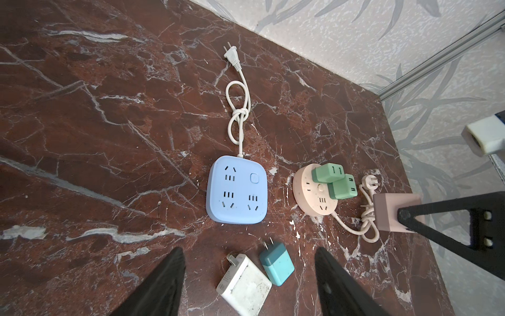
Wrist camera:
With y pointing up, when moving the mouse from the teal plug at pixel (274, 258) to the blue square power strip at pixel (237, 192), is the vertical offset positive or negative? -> Positive
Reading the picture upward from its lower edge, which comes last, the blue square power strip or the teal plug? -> The blue square power strip
